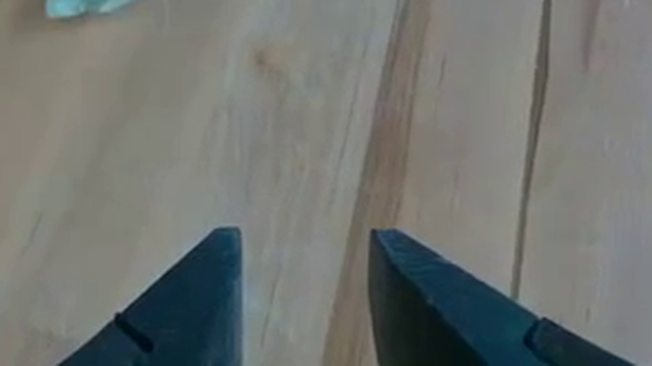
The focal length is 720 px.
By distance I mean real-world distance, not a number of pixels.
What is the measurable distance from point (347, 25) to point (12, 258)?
113 millimetres

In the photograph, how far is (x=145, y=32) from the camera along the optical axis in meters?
0.204

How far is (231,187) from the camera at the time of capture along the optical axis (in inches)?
7.52

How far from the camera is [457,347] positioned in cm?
7.9

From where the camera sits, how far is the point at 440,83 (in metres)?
0.210

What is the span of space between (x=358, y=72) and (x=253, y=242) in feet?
0.192

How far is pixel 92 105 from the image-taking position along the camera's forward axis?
19.4cm

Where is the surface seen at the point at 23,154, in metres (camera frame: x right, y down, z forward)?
(-0.081, -0.008, 0.187)

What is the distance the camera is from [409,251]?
101 millimetres

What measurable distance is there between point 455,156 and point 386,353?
109 mm

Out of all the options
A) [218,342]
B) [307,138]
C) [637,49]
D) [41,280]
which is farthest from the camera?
[637,49]

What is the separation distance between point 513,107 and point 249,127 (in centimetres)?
7.5

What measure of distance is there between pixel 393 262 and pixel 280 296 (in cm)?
8.9

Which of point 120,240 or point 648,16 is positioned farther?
point 648,16

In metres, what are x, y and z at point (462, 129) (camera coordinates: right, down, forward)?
(0.037, -0.015, 0.206)

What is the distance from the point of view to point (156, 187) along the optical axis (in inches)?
7.42

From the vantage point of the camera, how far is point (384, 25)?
21.5 cm

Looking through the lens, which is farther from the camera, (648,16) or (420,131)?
(648,16)

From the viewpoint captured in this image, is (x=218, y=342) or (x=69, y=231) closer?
(x=218, y=342)

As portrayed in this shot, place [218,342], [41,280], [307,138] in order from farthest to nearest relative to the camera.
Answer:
[307,138], [41,280], [218,342]

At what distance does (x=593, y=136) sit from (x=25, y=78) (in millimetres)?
160

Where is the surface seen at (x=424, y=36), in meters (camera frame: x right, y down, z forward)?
(0.029, -0.043, 0.215)

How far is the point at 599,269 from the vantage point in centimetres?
19.6
